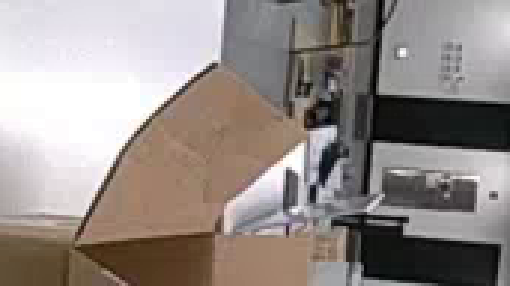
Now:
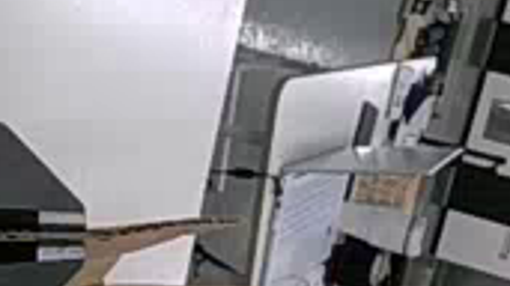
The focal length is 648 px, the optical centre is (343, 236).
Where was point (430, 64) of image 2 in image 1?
[332, 131]
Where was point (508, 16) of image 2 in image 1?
[382, 89]
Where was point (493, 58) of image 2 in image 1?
[375, 129]
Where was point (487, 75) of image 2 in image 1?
[373, 146]
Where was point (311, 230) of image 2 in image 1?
out of view
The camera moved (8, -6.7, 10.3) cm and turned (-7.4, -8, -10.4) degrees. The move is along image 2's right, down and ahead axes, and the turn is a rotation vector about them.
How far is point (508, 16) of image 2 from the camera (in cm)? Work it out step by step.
Match in image 1: (382, 89)
Lens distortion: small
With the camera's turn undone = (382, 89) rotated by (7.4, 8, 10.4) degrees = (513, 13)
Parallax in x = 513 - 508 = 5 px, too small to triangulate
Depth ≈ 976.6 cm
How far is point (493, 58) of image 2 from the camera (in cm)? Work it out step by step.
Match in image 1: (375, 129)
Lens distortion: small
With the camera's turn undone = (375, 129) rotated by (7.4, 8, 10.4) degrees = (497, 55)
Parallax in x = 497 - 493 = 4 px, too small to triangulate
Depth ≈ 997.8 cm
